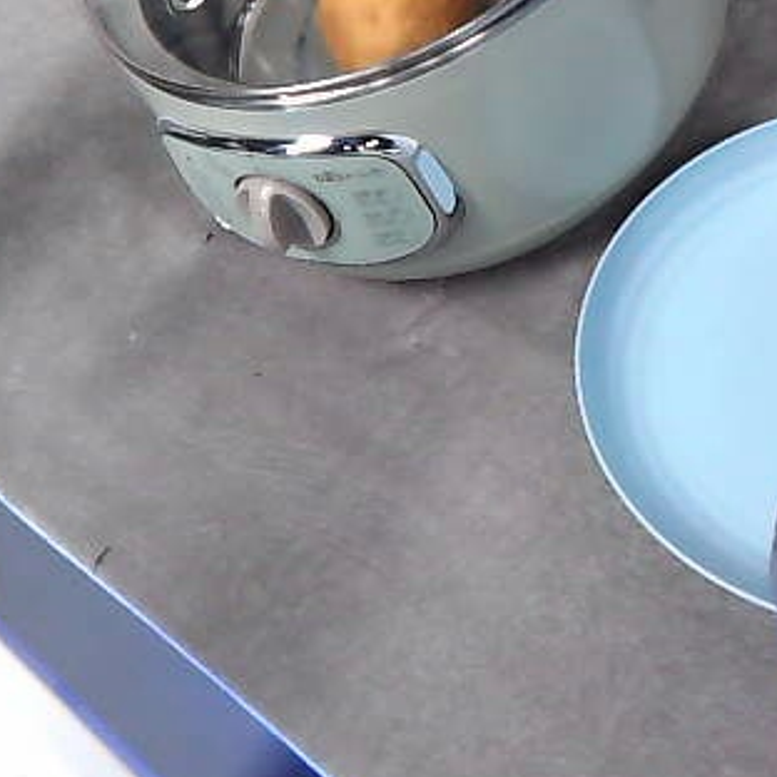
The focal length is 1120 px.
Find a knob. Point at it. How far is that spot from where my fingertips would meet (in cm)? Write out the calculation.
Where the fingertips would meet: pixel (385, 529), depth ≈ 13.4 cm
Knob: pixel (292, 217), depth ≈ 41.4 cm
Forward = object depth - fingertip depth = 41.4 - 13.4 = 28.0 cm
Right of the fingertips ≈ -3.4 cm
Down from the fingertips ≈ -6.1 cm
Straight-line distance = sqrt(forward^2 + right^2 + down^2) = sqrt(28.0^2 + (-3.4)^2 + (-6.1)^2) = 28.9 cm
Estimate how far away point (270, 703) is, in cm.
41.7
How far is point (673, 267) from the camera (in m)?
0.437
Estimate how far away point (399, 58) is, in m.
0.364
